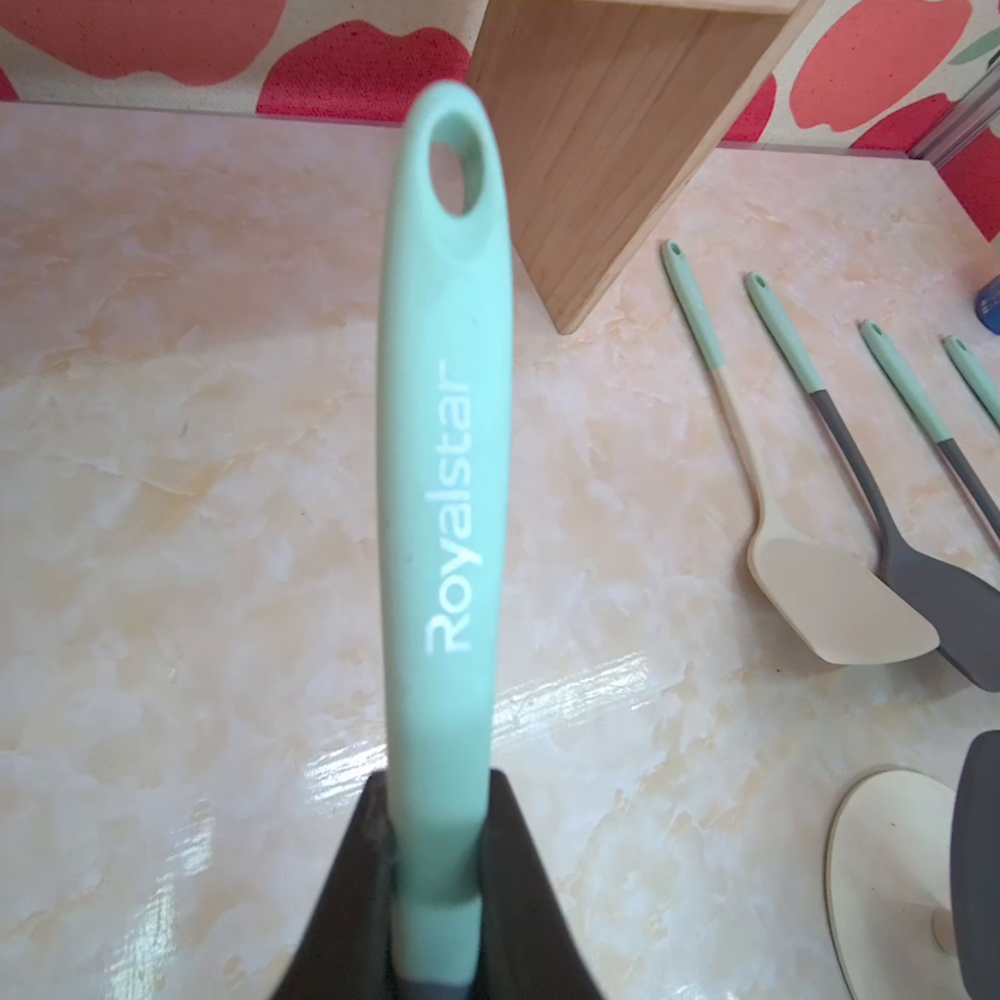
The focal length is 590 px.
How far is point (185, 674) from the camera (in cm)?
26.0
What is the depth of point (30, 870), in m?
0.219
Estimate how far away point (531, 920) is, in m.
0.065
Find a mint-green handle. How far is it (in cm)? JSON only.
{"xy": [886, 353], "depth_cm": 49.2}
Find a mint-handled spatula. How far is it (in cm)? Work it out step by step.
Pixel: (443, 316)
Opposite edges: (379, 541), (504, 541)
Size in pixels = 504 - 379 = 125 px
True size ≈ 1.6 cm
Depth = focal length × true size / size in pixels = 590 × 1.6 / 125 = 7.6 cm
